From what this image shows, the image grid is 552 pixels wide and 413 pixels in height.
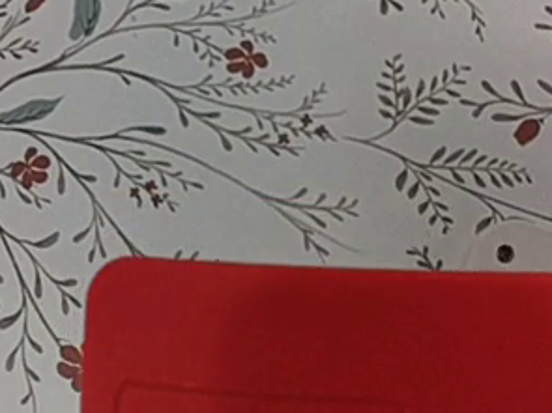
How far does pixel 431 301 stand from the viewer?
0.064 m

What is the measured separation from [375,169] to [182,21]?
88mm

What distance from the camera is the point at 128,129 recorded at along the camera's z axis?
222 mm

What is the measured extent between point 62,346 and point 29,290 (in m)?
0.024

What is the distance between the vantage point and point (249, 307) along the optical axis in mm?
66

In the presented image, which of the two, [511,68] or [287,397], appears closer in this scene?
[287,397]

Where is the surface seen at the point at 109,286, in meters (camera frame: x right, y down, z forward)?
(-0.018, 0.009, 0.068)

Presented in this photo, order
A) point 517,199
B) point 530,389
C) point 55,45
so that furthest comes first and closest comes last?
point 55,45 → point 517,199 → point 530,389

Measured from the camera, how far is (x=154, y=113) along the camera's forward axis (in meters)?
0.222

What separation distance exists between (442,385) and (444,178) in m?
0.155

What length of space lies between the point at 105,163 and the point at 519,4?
0.526 feet

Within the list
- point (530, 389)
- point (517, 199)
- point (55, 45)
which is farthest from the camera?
point (55, 45)

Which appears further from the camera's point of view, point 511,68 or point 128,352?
point 511,68

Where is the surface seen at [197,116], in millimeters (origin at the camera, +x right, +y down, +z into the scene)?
(-27, -31, 220)

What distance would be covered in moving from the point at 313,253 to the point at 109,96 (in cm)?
9.2

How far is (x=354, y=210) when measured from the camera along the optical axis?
0.211 metres

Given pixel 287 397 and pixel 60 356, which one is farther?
pixel 60 356

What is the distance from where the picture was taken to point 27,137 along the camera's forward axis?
0.740 ft

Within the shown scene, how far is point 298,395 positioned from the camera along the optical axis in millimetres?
64

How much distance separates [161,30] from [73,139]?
5.1 centimetres

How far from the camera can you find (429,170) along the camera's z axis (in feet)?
0.690

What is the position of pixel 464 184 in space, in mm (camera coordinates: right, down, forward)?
(64, -7, 209)

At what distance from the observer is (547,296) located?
0.205ft
